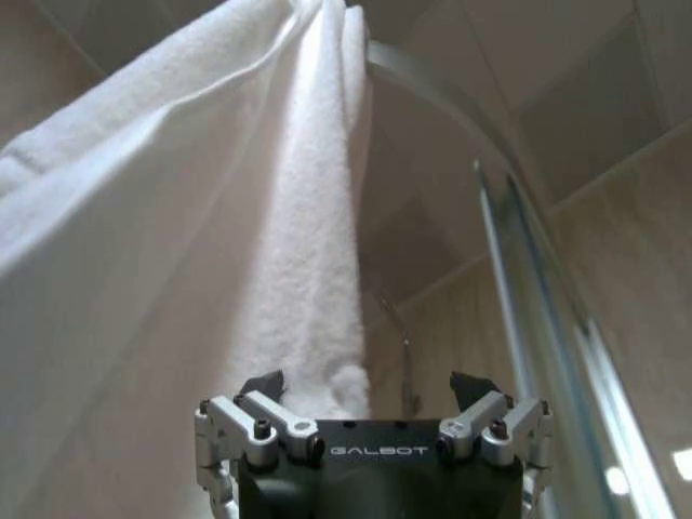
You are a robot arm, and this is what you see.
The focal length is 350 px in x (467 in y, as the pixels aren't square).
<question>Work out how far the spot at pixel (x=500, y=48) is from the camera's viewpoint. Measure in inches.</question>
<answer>Around 33.1 in</answer>
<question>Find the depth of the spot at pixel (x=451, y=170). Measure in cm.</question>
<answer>Around 102.0 cm</answer>
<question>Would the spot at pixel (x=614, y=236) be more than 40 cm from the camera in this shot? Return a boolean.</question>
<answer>True</answer>
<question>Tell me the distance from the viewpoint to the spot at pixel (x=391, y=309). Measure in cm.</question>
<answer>Around 126.8 cm</answer>
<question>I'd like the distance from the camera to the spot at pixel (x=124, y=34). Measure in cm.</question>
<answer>Around 97.5 cm</answer>
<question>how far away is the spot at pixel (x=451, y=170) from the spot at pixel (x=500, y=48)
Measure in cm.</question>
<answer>Around 26.7 cm</answer>
